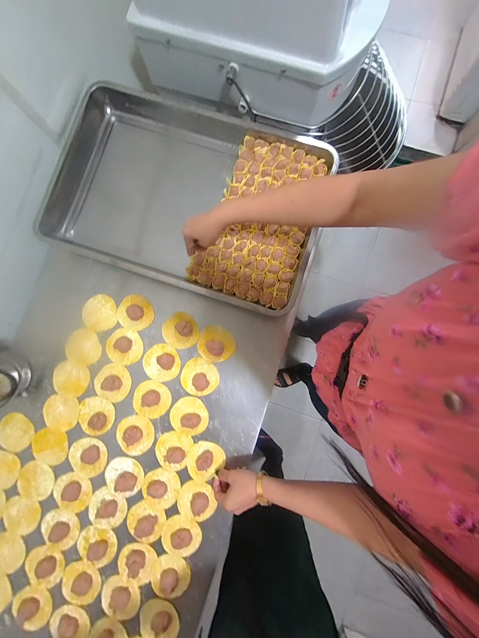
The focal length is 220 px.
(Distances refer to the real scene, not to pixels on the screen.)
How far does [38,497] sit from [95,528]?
142 mm

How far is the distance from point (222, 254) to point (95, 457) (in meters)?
0.52

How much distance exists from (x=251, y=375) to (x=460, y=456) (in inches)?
14.46

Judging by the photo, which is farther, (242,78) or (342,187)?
(242,78)

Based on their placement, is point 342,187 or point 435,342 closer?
point 435,342

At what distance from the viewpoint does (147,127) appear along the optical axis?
20.89 inches

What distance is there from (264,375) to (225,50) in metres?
0.68

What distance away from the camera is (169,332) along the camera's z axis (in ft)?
1.66

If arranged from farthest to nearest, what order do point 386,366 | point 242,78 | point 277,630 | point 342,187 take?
1. point 242,78
2. point 277,630
3. point 342,187
4. point 386,366

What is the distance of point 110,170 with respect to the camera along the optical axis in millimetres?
636

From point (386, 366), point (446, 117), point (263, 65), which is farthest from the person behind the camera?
point (446, 117)

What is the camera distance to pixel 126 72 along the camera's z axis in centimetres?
69.1

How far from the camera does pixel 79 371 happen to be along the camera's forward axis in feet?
1.67

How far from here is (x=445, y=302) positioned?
0.18 meters

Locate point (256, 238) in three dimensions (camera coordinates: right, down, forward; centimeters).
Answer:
(3.6, -17.4, 48.5)

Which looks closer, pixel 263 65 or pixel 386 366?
pixel 386 366

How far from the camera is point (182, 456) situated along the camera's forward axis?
0.48 metres

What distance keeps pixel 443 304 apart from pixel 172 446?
0.52 metres

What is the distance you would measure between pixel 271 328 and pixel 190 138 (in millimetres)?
481

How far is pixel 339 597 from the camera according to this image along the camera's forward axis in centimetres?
124.9

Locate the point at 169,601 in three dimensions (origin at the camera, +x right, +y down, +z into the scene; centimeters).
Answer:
(-14.6, 58.8, 46.6)

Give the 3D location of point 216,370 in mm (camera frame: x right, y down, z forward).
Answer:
(-52, 114, 501)

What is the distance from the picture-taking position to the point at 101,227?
0.73 m
